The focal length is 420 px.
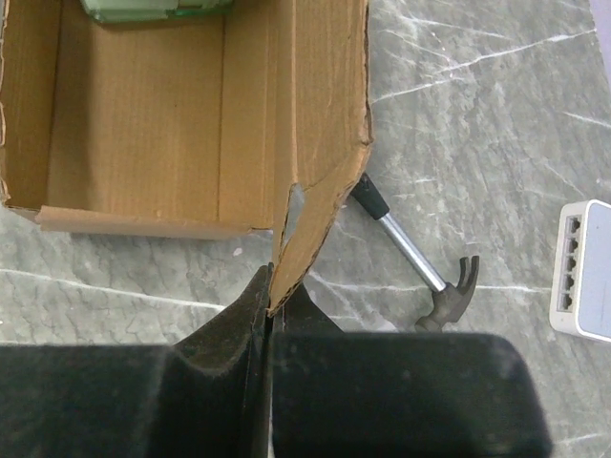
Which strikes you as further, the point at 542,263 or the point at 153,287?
the point at 542,263

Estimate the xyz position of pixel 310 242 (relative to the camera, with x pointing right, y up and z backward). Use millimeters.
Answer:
(1, -3, -99)

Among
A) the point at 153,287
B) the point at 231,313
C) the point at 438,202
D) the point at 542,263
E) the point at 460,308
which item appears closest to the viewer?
the point at 231,313

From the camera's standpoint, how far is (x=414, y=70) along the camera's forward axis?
303 mm

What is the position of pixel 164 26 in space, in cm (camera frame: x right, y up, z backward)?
(-8.4, 12.1, -24.2)

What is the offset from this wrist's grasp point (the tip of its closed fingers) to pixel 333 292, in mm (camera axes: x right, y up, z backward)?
(27, -22, -115)

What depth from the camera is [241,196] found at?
0.227 metres

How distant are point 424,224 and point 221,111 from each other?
0.515 feet

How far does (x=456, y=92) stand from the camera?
0.314 metres

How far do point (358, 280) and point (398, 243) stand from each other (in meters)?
0.036

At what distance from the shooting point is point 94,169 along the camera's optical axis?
0.729 ft

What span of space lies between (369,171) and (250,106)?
0.319 ft

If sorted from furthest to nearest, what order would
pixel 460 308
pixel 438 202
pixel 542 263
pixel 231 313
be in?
pixel 542 263 > pixel 438 202 > pixel 460 308 > pixel 231 313

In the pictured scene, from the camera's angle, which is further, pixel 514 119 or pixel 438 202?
pixel 514 119

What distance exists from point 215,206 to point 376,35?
6.71 inches

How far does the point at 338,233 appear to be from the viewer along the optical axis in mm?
270

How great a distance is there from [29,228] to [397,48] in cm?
26.4

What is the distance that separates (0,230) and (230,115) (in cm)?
13.5

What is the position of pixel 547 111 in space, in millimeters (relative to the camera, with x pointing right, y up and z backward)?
(200, 97, -344)

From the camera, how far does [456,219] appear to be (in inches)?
11.90

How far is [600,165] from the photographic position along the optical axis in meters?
0.358

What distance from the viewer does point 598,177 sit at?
35.6cm

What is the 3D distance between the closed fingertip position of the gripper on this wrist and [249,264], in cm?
10.1

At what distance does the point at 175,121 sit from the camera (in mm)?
240

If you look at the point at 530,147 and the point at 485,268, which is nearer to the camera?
the point at 485,268

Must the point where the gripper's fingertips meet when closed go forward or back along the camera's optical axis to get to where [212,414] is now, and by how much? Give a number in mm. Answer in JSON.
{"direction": "back", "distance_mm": 101}

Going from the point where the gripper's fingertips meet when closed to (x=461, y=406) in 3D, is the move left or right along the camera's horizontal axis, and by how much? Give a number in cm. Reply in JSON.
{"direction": "right", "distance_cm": 2.1}
